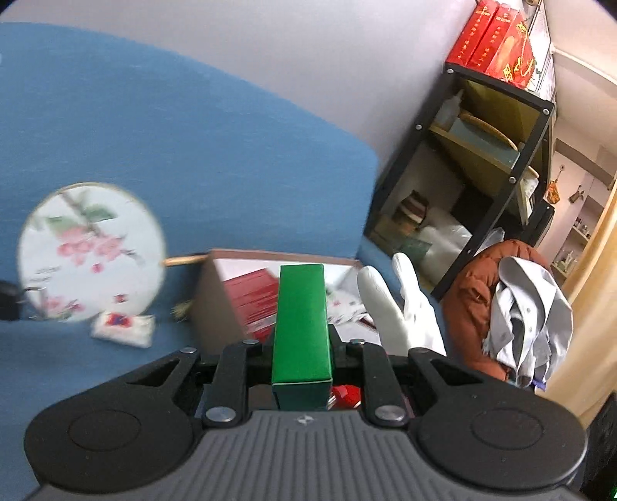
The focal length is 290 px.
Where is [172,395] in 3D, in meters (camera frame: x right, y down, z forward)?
(-0.035, 0.036, 0.065)

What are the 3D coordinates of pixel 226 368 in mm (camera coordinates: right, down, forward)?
(-24, 33, 82)

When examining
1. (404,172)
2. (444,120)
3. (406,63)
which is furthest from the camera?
(404,172)

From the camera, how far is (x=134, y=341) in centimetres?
28.8

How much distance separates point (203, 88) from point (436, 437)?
1.247ft

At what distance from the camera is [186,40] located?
290 mm

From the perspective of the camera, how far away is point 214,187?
34.8 centimetres

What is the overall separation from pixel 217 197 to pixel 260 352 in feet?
0.96

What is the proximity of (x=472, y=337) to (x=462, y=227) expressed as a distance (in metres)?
0.51

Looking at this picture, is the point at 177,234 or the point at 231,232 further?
the point at 231,232

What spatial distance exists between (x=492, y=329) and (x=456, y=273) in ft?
0.55

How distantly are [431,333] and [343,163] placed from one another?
0.38 meters

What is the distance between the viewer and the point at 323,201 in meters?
0.48

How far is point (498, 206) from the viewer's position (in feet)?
1.58

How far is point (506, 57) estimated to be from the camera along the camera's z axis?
480 millimetres

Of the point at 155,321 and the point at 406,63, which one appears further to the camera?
the point at 406,63

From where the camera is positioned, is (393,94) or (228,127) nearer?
(228,127)

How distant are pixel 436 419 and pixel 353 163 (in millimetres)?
509

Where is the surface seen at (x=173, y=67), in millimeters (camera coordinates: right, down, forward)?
(-154, -229, 256)

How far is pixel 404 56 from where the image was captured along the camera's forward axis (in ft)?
1.61

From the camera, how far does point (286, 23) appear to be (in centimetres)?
34.4

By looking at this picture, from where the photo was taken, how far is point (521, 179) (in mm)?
452

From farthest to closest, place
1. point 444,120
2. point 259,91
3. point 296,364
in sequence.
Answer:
point 444,120 > point 259,91 > point 296,364
